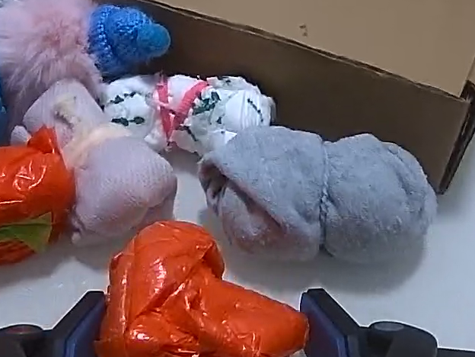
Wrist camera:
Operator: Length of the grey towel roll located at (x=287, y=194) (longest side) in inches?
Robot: 2.9 inches.
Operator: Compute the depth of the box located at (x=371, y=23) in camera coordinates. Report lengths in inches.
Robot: 11.4 inches.
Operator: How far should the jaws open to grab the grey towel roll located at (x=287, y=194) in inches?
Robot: 1.5 inches.
